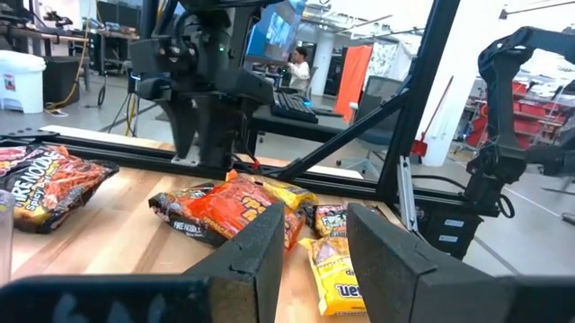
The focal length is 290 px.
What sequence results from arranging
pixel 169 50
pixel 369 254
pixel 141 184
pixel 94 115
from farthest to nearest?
pixel 94 115, pixel 141 184, pixel 169 50, pixel 369 254

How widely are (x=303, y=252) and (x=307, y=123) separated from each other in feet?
2.045

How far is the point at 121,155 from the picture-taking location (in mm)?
548

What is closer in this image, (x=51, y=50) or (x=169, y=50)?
(x=169, y=50)

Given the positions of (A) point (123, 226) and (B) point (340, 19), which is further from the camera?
(B) point (340, 19)

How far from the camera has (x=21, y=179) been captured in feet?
1.148

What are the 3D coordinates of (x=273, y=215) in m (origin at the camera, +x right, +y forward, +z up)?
(-0.005, 0.093, -0.016)

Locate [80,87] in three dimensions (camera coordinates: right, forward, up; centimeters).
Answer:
(-299.1, 410.7, 109.3)

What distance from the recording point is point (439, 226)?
2.091ft

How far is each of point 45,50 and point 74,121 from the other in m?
1.242

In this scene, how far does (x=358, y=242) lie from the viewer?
0.091 meters

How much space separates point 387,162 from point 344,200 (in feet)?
0.387

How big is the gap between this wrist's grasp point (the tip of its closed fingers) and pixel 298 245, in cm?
31.6

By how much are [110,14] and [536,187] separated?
6686 millimetres

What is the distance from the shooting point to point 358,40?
14.452ft

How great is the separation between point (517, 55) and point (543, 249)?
2.714 m

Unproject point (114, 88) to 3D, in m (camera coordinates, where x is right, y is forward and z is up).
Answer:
(-2.957, 4.861, 1.276)

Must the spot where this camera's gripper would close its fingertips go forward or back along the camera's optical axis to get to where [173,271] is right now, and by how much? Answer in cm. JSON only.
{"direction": "forward", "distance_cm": 21.0}

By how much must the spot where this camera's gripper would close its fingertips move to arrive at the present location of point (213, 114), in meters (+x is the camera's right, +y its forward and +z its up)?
(-0.098, 0.226, 0.076)

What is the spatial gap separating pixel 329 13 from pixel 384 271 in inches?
194.15

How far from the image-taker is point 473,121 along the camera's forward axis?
4.785 meters

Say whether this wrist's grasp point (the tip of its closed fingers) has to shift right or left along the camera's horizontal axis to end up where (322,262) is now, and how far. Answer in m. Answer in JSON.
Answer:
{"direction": "right", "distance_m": 0.027}

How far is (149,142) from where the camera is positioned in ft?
2.205

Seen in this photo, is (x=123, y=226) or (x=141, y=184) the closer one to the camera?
(x=123, y=226)

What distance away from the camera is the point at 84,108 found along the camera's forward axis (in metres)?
3.701

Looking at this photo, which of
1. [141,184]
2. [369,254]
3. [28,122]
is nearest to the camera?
[369,254]

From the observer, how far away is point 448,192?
69.3 cm
